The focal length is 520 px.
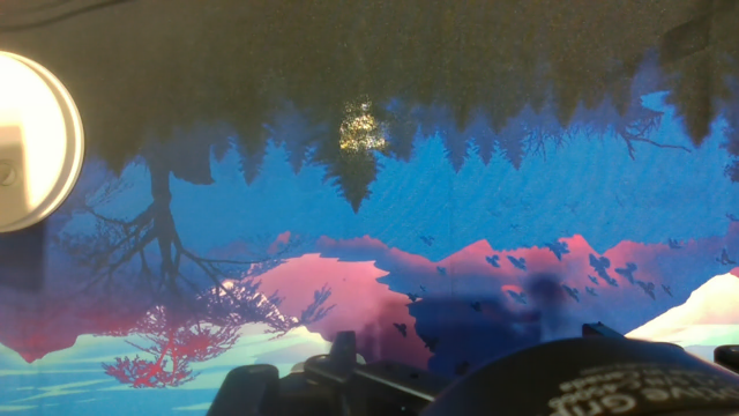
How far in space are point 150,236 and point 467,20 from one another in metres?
0.310

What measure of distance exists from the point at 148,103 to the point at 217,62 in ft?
0.213

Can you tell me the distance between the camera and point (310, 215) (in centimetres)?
42.5

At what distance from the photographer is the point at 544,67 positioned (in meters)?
0.422

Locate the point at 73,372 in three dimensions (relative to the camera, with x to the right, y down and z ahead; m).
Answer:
(-0.248, 0.133, 0.428)

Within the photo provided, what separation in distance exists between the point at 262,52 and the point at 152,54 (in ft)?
0.290

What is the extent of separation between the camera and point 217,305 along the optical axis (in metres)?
0.426

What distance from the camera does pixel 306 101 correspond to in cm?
42.4

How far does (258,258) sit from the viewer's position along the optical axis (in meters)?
0.425

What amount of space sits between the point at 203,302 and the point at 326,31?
241 mm

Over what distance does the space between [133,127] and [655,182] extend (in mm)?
424

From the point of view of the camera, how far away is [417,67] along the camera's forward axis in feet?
1.387

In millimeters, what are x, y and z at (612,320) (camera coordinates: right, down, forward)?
(191, 90, 426)

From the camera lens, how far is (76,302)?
16.79 inches

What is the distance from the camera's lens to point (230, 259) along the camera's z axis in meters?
0.425

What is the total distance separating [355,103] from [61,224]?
0.844ft

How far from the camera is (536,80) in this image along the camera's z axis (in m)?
0.422

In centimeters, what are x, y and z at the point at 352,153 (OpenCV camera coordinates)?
(-2.0, -4.6, 42.4)
